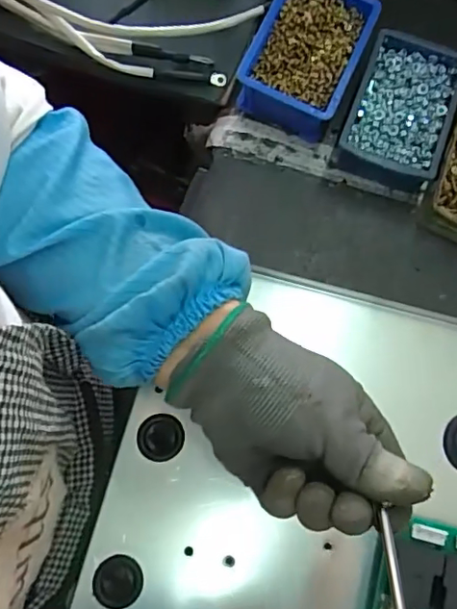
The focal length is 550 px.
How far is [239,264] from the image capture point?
307 millimetres

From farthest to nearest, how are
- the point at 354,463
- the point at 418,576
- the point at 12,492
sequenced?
1. the point at 418,576
2. the point at 354,463
3. the point at 12,492

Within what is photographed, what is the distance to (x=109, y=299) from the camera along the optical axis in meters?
0.28

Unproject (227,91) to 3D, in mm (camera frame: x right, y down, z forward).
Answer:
(0, -216, 551)

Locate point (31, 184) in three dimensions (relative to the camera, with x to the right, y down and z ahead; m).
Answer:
(-0.102, -0.063, 0.292)

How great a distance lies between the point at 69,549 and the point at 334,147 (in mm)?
421

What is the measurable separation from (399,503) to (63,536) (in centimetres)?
22.9

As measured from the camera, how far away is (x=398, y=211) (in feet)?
1.76

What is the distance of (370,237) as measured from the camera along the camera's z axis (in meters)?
0.52

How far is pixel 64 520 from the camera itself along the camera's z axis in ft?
1.22

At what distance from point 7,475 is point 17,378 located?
38mm

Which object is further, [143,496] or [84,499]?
[143,496]

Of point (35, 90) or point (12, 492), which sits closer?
point (12, 492)

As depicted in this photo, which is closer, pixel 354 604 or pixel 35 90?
pixel 35 90

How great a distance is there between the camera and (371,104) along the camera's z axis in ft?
1.70

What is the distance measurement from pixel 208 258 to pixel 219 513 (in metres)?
0.28

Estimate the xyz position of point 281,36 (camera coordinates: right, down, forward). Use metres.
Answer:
(0.051, -0.258, 0.517)

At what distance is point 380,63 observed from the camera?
523mm

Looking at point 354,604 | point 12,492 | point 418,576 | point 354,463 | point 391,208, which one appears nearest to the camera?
point 12,492

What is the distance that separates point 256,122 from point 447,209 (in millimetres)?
207

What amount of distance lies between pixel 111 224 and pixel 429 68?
0.40 meters

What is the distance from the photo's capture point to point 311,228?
1.725ft

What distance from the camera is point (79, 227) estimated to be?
0.940 feet
